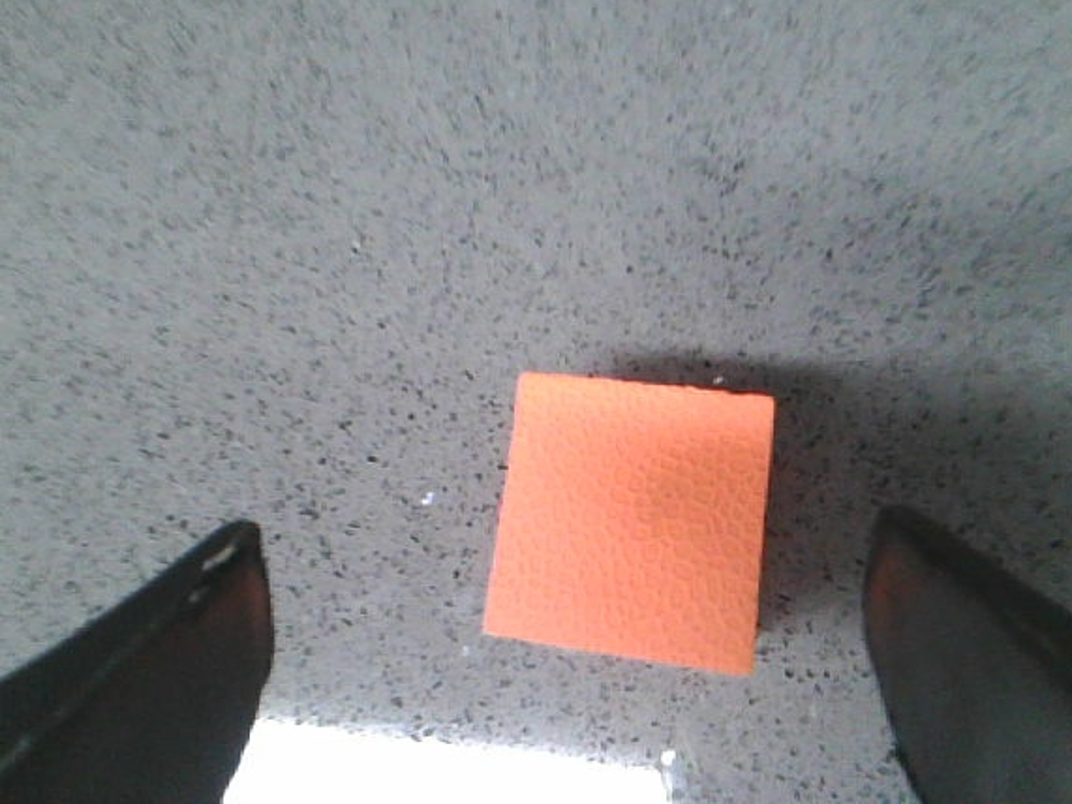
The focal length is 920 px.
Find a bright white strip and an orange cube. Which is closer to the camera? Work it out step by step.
Bright white strip: pixel (447, 771), depth ~ 26.0 cm
Orange cube: pixel (631, 517), depth ~ 20.8 cm
Comparison: 20.8 < 26.0
Answer: orange cube
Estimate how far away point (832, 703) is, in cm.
24.8
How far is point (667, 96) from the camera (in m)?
0.299
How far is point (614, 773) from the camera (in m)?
0.252
